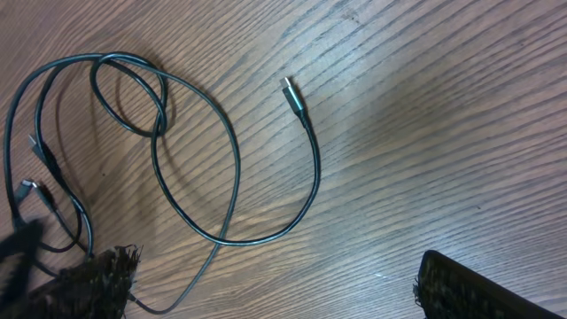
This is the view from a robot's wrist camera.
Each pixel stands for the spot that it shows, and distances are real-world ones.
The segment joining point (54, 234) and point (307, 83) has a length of 37.3 centimeters.
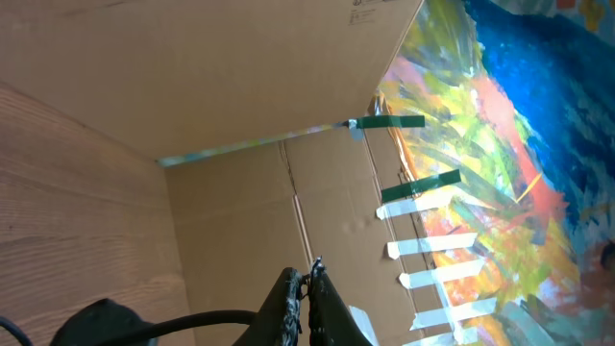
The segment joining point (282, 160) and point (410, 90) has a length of 56.9 centimeters.
